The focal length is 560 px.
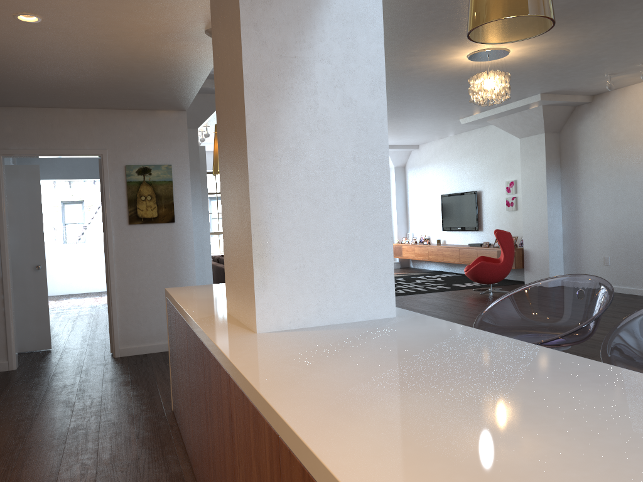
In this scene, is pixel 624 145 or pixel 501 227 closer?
pixel 624 145

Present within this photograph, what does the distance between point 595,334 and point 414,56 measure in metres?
3.44

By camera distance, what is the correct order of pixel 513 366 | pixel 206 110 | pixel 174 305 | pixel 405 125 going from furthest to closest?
pixel 405 125 → pixel 206 110 → pixel 174 305 → pixel 513 366

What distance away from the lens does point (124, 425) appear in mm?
3651

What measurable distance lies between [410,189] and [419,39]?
860 centimetres

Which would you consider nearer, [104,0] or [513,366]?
[513,366]

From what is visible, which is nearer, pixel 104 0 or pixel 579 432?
pixel 579 432

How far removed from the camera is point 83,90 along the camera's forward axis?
480 cm

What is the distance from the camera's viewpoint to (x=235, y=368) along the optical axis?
1648mm

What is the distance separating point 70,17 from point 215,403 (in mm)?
2399

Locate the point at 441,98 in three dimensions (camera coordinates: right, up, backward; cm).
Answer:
(177, 209, -819)

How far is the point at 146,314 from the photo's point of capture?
5742 mm

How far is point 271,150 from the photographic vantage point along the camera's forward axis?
2142mm

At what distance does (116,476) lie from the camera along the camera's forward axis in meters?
2.91

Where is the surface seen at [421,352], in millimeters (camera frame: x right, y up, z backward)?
(306, -343, -1711)

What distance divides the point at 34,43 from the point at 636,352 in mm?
3720

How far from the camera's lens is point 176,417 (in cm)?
364

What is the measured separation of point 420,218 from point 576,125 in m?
5.12

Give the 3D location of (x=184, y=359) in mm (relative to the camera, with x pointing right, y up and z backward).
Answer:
(-739, -637, -2997)

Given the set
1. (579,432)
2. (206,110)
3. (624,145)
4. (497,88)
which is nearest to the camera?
(579,432)

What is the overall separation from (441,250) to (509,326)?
32.1ft

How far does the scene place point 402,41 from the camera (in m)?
5.44

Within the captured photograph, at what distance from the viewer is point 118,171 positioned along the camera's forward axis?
562cm
